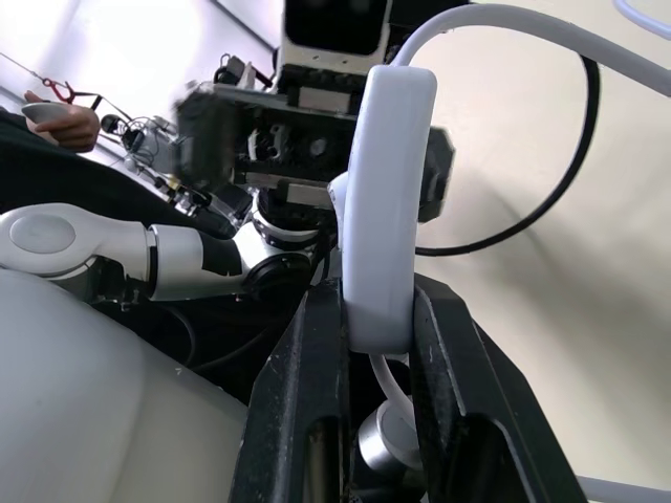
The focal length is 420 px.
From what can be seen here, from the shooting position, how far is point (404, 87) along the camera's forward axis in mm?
81

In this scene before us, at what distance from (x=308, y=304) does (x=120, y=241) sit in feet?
0.933

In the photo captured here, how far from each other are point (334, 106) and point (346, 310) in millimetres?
120

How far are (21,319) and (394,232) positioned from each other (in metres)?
0.257

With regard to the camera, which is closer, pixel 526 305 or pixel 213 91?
pixel 213 91

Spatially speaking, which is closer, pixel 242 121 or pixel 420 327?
pixel 420 327

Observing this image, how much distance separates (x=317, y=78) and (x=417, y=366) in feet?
0.442

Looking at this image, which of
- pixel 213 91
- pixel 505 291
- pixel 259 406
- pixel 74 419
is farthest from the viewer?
pixel 505 291

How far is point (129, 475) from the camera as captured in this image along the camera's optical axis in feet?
0.712

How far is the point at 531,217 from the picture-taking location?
0.289 meters

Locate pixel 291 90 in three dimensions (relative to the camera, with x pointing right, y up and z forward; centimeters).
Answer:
(-1.6, 6.6, 17.1)

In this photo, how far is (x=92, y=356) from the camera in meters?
0.247

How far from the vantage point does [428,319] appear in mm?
73

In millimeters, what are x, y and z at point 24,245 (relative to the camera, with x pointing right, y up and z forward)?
(-210, 4, 281)

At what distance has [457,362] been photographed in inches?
2.49

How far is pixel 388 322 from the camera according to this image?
0.261ft

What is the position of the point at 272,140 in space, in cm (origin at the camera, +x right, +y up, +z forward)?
(-2.5, 4.7, 17.5)

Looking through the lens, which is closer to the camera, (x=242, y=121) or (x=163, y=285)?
(x=242, y=121)

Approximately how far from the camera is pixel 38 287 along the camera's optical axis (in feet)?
0.874

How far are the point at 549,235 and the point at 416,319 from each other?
9.26 inches

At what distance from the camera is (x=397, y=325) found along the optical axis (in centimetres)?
8.0

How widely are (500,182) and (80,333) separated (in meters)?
0.319

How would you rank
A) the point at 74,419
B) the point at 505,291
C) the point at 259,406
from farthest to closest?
the point at 505,291, the point at 74,419, the point at 259,406
